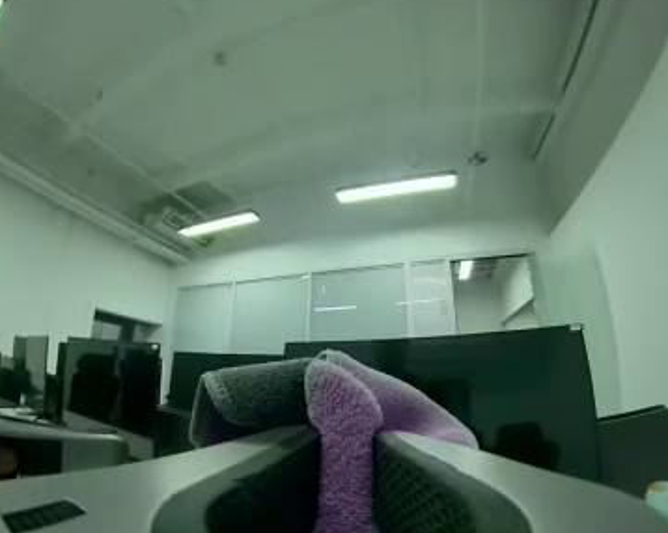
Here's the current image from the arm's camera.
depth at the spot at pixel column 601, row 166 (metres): 1.71
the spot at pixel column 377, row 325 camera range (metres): 3.32
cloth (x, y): column 344, row 498
